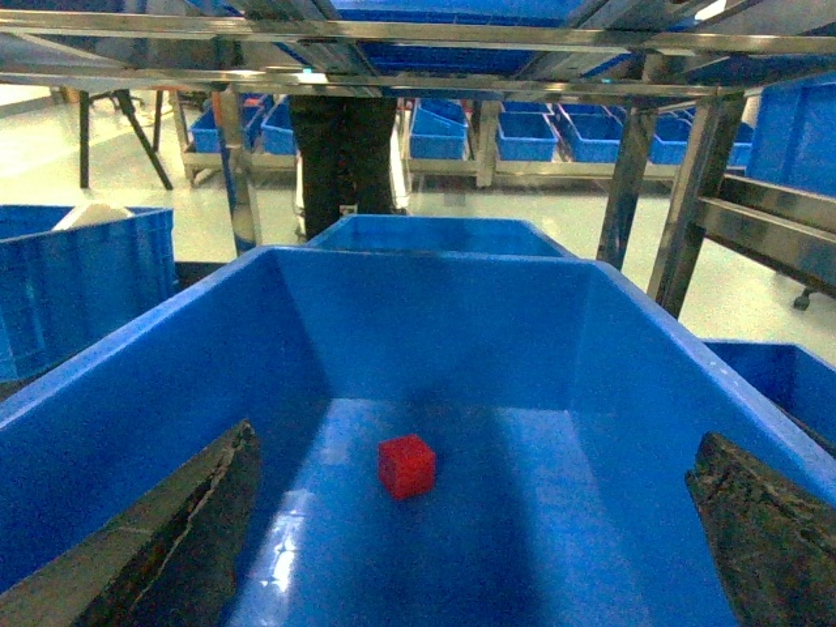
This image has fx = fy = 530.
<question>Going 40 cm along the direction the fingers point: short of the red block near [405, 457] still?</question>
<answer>no</answer>
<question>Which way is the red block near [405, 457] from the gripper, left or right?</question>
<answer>left</answer>
